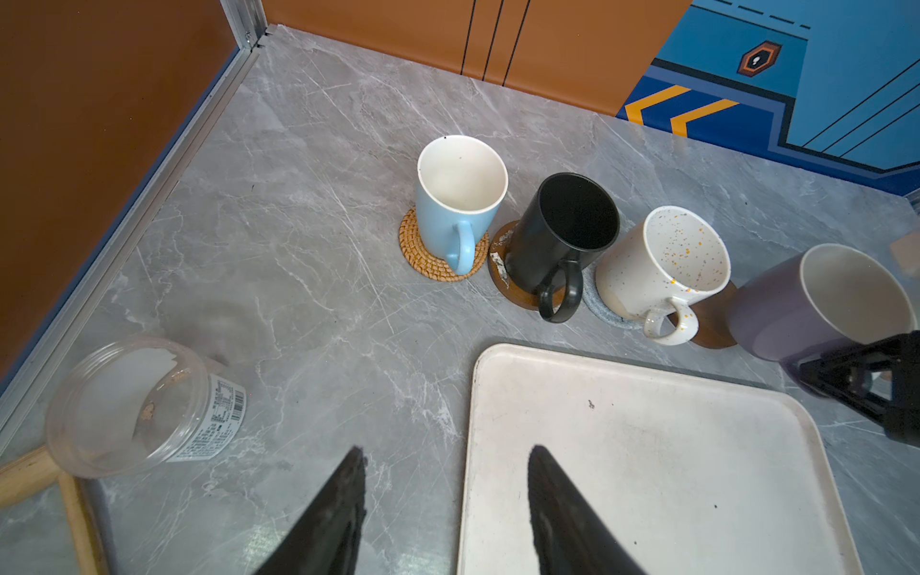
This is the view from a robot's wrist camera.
Question: Is the arm lined up on the brown coaster at pixel (426,264), give or take 2.9 cm?
Answer: No

Question: Give the depth of the speckled mug at pixel (666,276) relative to the camera. I need it in cm.
Answer: Around 28.8 cm

Question: From the tips of the fingers, how far is it to the lavender mug at pixel (829,302) (cm)?
Answer: Around 44.4 cm

